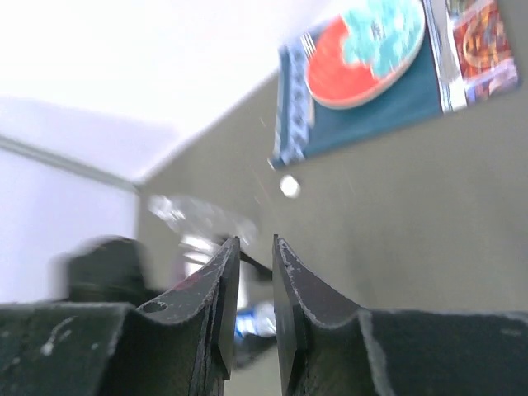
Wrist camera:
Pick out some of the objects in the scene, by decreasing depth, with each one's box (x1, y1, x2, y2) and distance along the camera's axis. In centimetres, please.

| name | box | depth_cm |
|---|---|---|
| silver fork | [300, 33, 316, 127] | 67.9 |
| white bottle cap | [280, 175, 300, 199] | 59.1 |
| clear plastic bottle | [149, 195, 257, 309] | 53.9 |
| blue placemat | [270, 0, 478, 168] | 47.5 |
| silver fork | [431, 0, 460, 83] | 45.5 |

